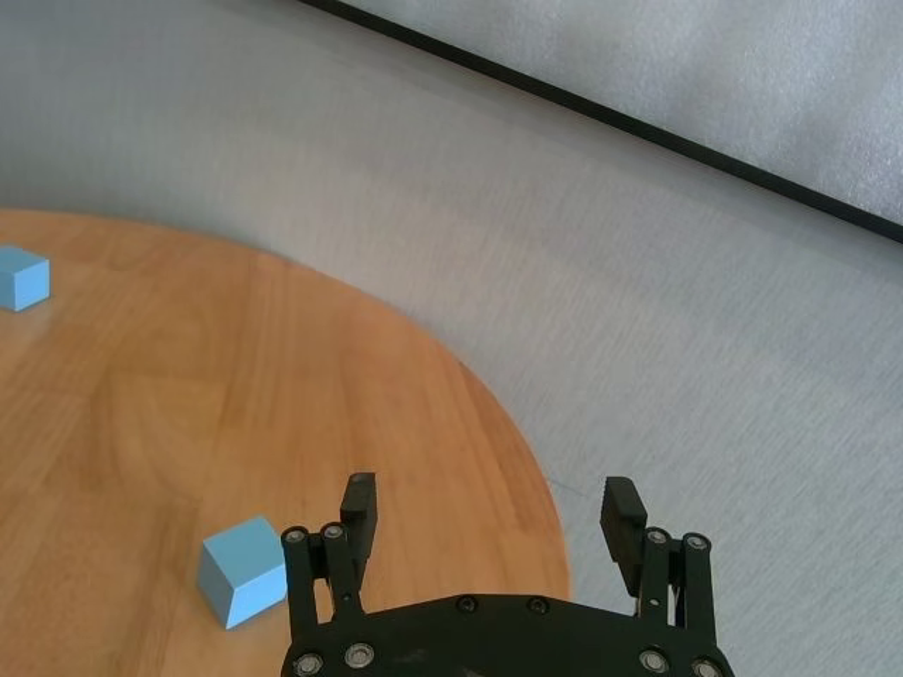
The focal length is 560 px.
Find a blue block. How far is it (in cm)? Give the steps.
Pixel: (243, 563)
Edge pixels: (222, 531), (264, 608)
Apparent size = sqrt((264 - 222)^2 + (608 - 531)^2) = 88 px
Physical size: about 4.1 cm
Depth = focal length * physical size / apparent size = 560 * 4.1 / 88 = 26.1 cm
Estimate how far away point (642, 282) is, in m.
0.51
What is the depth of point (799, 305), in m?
0.48
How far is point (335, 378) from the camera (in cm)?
44.0
